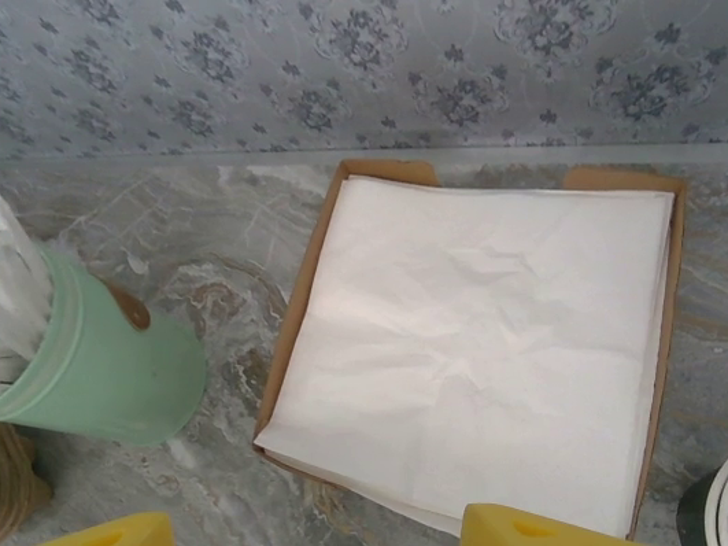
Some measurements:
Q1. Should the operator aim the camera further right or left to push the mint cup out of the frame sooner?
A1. right

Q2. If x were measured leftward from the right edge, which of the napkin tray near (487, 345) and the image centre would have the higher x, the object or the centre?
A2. the centre

